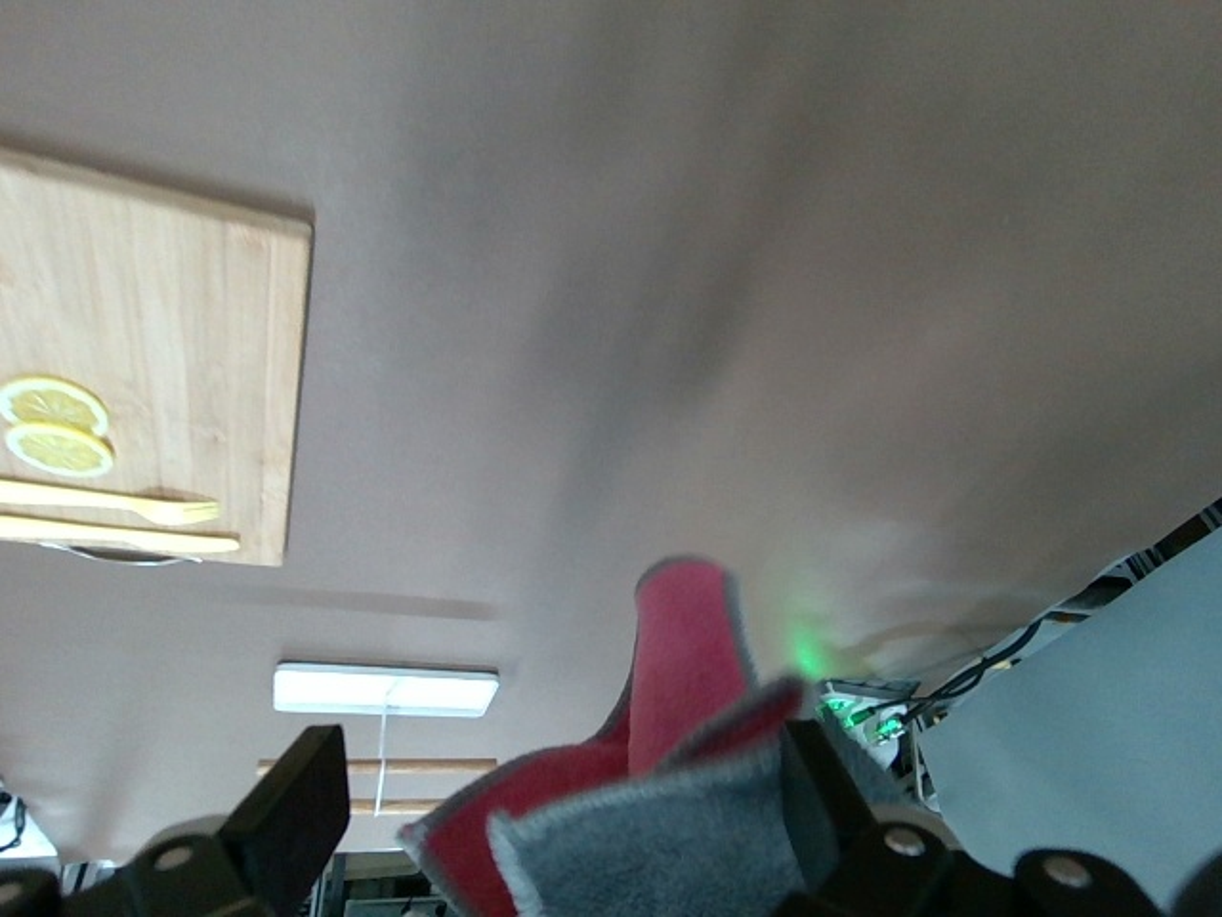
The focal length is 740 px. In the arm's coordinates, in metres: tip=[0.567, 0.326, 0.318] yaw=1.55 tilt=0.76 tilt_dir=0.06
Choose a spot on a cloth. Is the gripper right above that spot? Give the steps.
Cloth: at (650, 803)
Where the gripper would land: (535, 98)
Offset right in the picture ≈ 0.018 m
Offset up in the picture ≈ -0.016 m
Picture right, in the arm's axes = (cos(yaw), sin(yaw)) = (cos(1.55), sin(1.55)) = (0.021, 1.000)
Picture up, in the arm's axes = (-sin(yaw), cos(yaw)) = (-1.000, 0.021)
Move = offset right · picture right + offset up · picture up = 0.018 · (0.021, 1.000) + (-0.016) · (-1.000, 0.021) = (0.016, 0.018) m
Goal = tip + move = (0.567, 0.326) + (0.016, 0.018) = (0.583, 0.344) m
Length of the move = √(0.016² + 0.018²) = 0.024 m
Lined up (within 0.02 m)? 0.024 ≥ 0.02, so no
